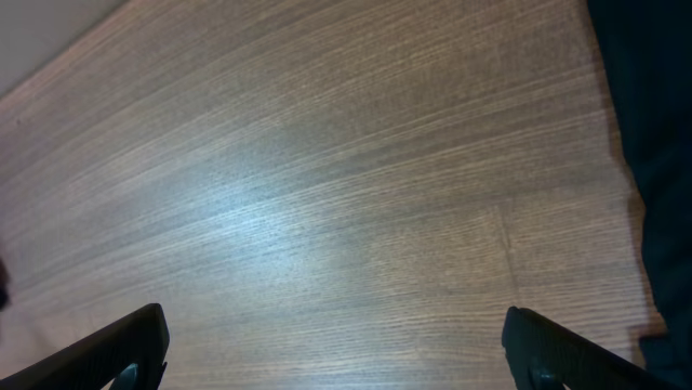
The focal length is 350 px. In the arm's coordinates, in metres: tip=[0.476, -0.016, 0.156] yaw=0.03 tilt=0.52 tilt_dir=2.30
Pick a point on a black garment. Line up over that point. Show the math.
Black garment: at (659, 141)
Where the gripper would land: (425, 233)
Gap right in the picture ≈ 0.130 m
Gap up in the picture ≈ 0.060 m
Picture right, in the arm's axes = (cos(yaw), sin(yaw)) = (cos(0.03), sin(0.03)) = (1.000, 0.030)
Picture up, in the arm's axes = (-sin(yaw), cos(yaw)) = (-0.030, 1.000)
Move = gap right × picture right + gap up × picture up = 0.130 × (1.000, 0.030) + 0.060 × (-0.030, 1.000) = (0.128, 0.064) m
New position = tip + move = (0.476, -0.016) + (0.128, 0.064) = (0.604, 0.048) m
Length of the move = √(0.128² + 0.064²) = 0.143 m
Already lined up (within 0.02 m)? 0.143 ≥ 0.02, so no
